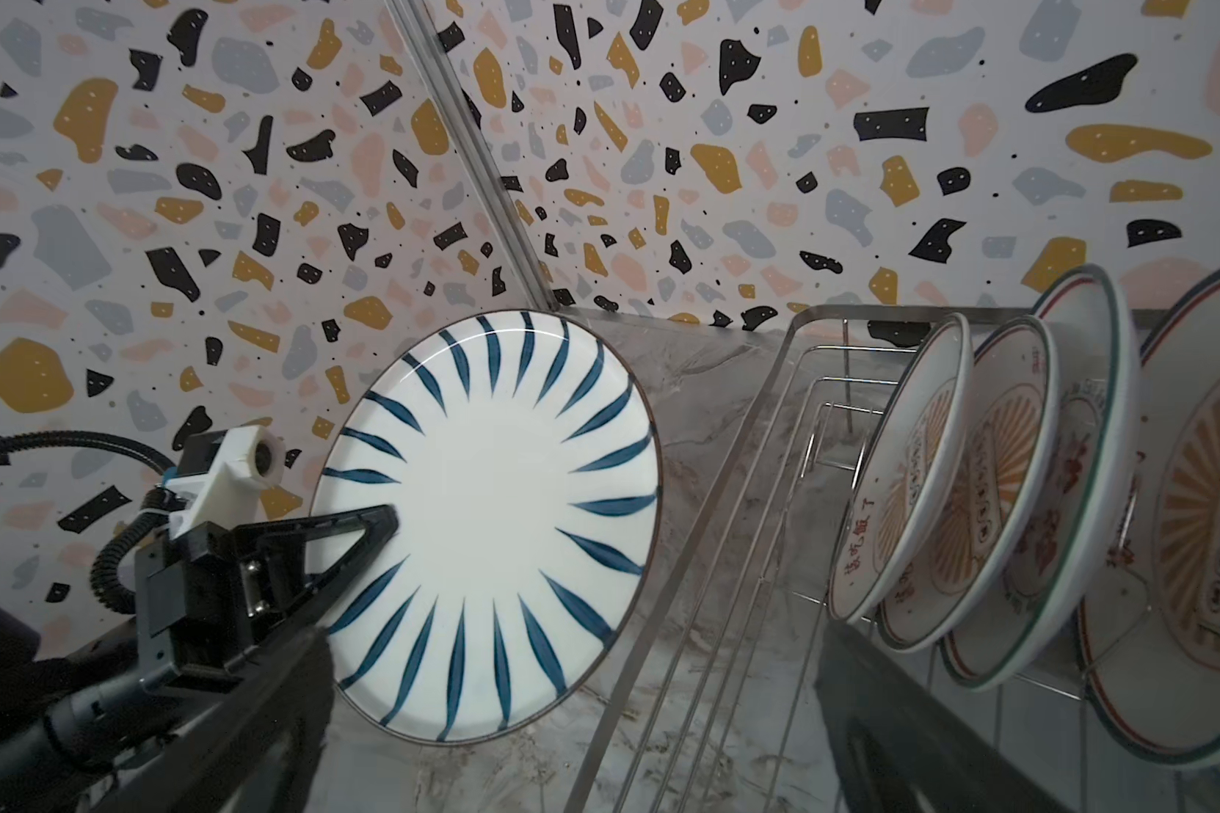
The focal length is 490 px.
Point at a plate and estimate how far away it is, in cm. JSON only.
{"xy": [502, 432], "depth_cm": 27.9}
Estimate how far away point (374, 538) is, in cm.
26.8
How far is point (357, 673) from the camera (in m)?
0.24
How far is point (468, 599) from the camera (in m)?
0.24
